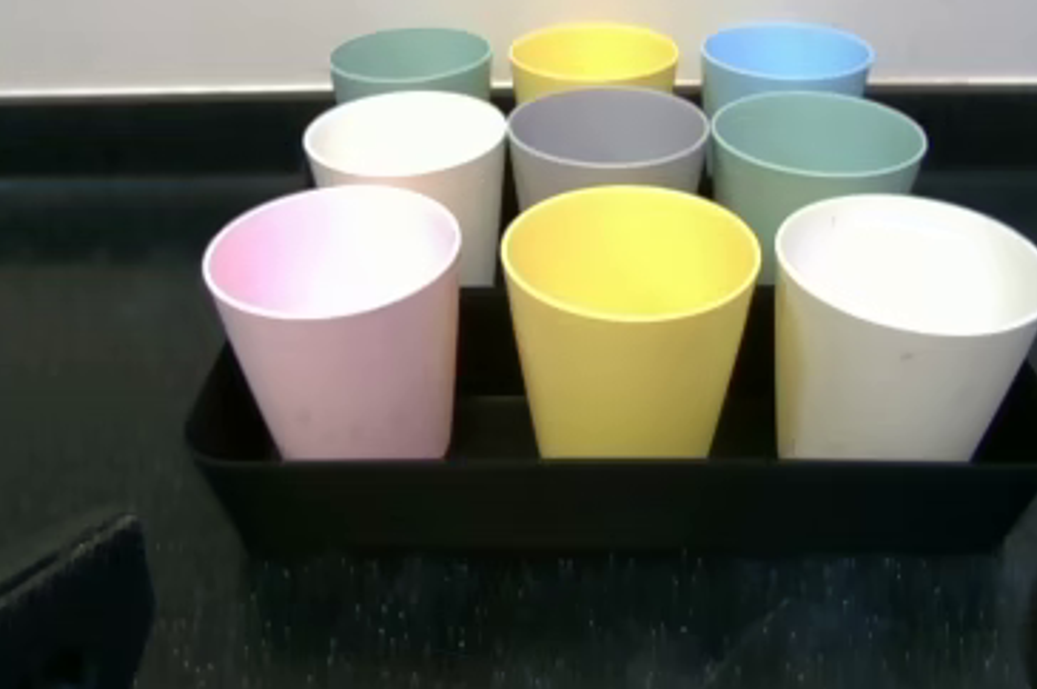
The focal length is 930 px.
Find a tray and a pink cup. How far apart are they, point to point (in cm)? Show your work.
Tray: pixel (616, 505), depth ≈ 26.9 cm
Pink cup: pixel (337, 317), depth ≈ 23.7 cm
Gap in the image plane ≈ 9.3 cm
Depth gap = 26.9 − 23.7 = 3.2 cm
Total distance = √(gap in the image plane² + depth gap²) = √(9.3² + 3.2²) = 9.8 cm
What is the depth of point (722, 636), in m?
0.257
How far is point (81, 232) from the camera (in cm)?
46.3
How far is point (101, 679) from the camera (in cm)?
8.9
